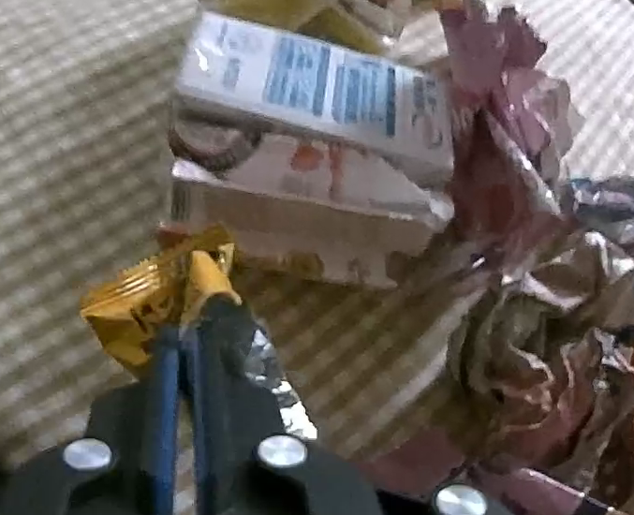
- Which of the spot at pixel 260,213 or the spot at pixel 64,470 is the shorter distance from the camera?
A. the spot at pixel 260,213 B. the spot at pixel 64,470
- B. the spot at pixel 64,470
- depth from camera for the spot at pixel 410,428
A. 37.0 centimetres B. 20.8 centimetres
- B. 20.8 centimetres
- Estimate the camera's range to the spot at pixel 152,124.
A. 11.4 centimetres B. 5.5 centimetres C. 23.6 centimetres
- C. 23.6 centimetres
- Determine whether the spot at pixel 102,247 is located at a distance greater than 9 centimetres from the camera.
A. Yes B. No
- A. Yes
- Looking at this photo, what's the depth of the spot at pixel 284,231?
A. 19.8 centimetres B. 33.3 centimetres
- A. 19.8 centimetres
